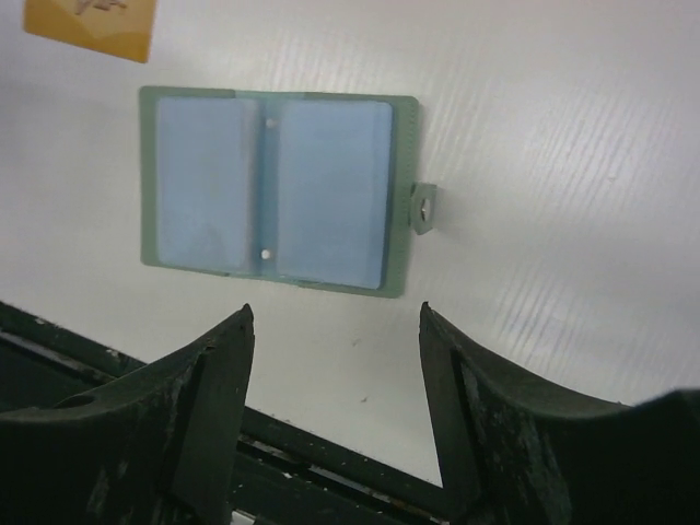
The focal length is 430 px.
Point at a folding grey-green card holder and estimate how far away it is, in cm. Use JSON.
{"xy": [292, 188], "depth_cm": 23.0}
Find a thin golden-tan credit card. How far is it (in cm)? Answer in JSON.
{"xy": [115, 27], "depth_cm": 24.3}
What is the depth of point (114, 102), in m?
0.252
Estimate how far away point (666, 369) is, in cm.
21.6
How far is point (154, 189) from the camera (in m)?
0.257
